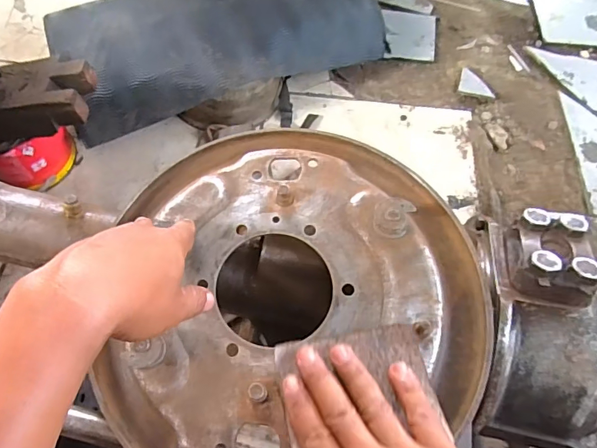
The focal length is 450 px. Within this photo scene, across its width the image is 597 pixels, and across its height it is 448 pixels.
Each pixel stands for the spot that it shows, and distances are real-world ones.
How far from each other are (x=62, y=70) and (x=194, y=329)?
45.0 cm

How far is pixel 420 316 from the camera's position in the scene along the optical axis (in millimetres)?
344

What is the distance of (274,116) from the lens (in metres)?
0.858

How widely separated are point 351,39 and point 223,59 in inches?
9.36

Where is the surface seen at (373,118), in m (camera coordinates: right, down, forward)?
(0.135, -0.203, 0.885)

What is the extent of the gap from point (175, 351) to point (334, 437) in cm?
12.7

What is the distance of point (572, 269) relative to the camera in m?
0.345

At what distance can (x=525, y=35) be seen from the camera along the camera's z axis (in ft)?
3.261

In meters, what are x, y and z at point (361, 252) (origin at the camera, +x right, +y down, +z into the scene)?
(0.046, 0.022, 0.368)

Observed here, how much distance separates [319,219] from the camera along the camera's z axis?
38.2cm

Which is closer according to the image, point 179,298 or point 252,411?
point 179,298

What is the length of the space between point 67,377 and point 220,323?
0.153m

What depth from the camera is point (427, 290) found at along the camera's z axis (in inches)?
13.82

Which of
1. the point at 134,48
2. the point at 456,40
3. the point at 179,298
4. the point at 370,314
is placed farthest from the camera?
the point at 456,40

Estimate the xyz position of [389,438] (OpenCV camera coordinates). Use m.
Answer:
(0.051, 0.127, 0.285)

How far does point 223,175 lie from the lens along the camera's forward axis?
400 mm

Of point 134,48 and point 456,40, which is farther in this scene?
point 456,40

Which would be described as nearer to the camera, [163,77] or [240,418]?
[240,418]

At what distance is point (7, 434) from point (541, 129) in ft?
3.165

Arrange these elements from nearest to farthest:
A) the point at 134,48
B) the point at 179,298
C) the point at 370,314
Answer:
1. the point at 179,298
2. the point at 370,314
3. the point at 134,48

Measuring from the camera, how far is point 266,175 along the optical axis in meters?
0.401

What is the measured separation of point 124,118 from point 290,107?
12.47 inches

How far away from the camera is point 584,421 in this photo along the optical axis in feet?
1.222
